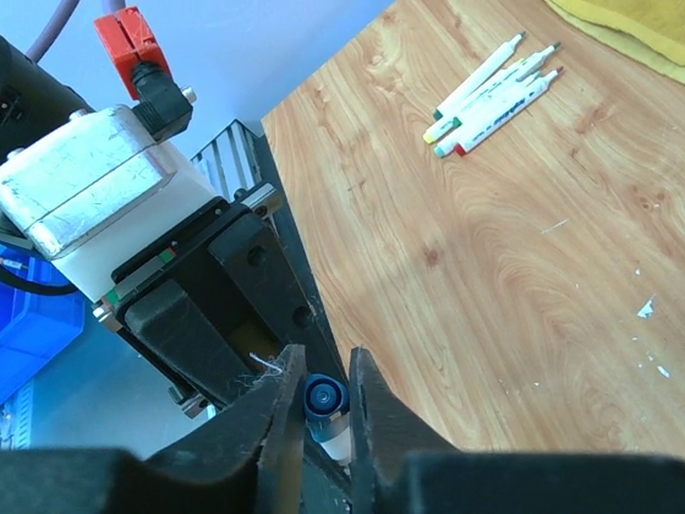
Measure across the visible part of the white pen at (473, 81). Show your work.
True span: about 11.0 cm
Endpoints: (436, 118), (524, 33)
Span in the image = sqrt((524 - 436)^2 + (118 - 33)^2) = 122 px
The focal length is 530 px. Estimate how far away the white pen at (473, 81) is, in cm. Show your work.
Depth = focal length * true span / span in the image = 530 * 11.0 / 122 = 47.8 cm
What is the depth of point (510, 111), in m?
0.46
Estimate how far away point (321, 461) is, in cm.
20.8
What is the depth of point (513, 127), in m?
0.46
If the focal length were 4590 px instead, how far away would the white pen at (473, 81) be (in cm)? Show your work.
Depth = focal length * true span / span in the image = 4590 * 11.0 / 122 = 413.9 cm
